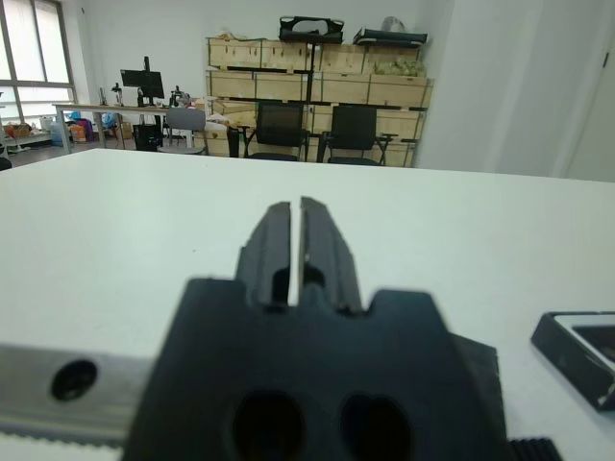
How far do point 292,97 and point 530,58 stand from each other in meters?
1.992

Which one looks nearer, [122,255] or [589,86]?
[122,255]

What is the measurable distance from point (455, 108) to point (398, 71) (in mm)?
643

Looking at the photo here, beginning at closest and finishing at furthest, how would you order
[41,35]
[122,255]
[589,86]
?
[122,255] < [589,86] < [41,35]

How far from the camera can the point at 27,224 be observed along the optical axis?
29.0cm

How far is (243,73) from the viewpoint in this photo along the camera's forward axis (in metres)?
2.641

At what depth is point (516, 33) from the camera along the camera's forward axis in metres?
2.222

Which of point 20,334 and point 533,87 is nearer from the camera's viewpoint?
point 20,334

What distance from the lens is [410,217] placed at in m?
0.372

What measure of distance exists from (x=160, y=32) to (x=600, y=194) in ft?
13.238

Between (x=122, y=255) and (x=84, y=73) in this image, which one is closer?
(x=122, y=255)

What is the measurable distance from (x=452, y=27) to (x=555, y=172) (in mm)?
1549

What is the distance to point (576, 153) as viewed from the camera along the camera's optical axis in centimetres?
234.4

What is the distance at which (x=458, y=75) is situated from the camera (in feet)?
8.006

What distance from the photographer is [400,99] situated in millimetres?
2684

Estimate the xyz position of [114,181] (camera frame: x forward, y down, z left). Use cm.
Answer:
(46.1, -8.3, 28.6)

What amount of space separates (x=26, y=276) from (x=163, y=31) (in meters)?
3.986

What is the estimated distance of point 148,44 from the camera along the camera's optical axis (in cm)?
328.1

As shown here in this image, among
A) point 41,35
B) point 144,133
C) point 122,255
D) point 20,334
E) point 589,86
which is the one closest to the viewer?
point 20,334

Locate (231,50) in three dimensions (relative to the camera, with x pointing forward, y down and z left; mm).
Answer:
(2611, -1676, 547)

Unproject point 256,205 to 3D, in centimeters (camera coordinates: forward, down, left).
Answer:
(38.4, -3.6, 4.7)

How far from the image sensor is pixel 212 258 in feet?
0.801

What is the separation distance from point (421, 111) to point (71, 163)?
292.1cm
